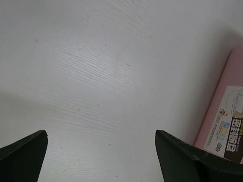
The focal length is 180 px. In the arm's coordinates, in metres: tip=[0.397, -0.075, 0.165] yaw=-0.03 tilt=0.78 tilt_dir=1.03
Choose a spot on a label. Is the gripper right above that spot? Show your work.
Label: pixel (231, 121)
Spot straight below the gripper: (61, 105)
Offset right in the picture ≈ 0.331 m
Offset up in the picture ≈ -0.051 m
Picture right, in the arm's axes = (cos(yaw), sin(yaw)) = (cos(-0.03), sin(-0.03)) = (1.000, -0.030)
Picture up, in the arm's axes = (-sin(yaw), cos(yaw)) = (0.030, 1.000)
Move = offset right * picture right + offset up * picture up = 0.331 * (1.000, -0.030) + (-0.051) * (0.030, 1.000) = (0.329, -0.061) m
Goal = tip + move = (0.397, -0.075) + (0.329, -0.061) = (0.726, -0.136) m
Length of the move = sqrt(0.329^2 + (-0.061)^2) = 0.335 m
Lined up (within 0.02 m)? 0.335 >= 0.02, so no
